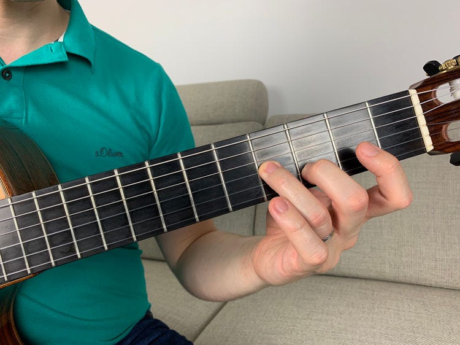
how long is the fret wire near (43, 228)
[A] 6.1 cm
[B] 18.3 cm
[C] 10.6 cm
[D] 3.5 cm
A
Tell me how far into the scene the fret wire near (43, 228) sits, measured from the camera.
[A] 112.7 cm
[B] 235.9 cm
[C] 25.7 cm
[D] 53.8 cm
D
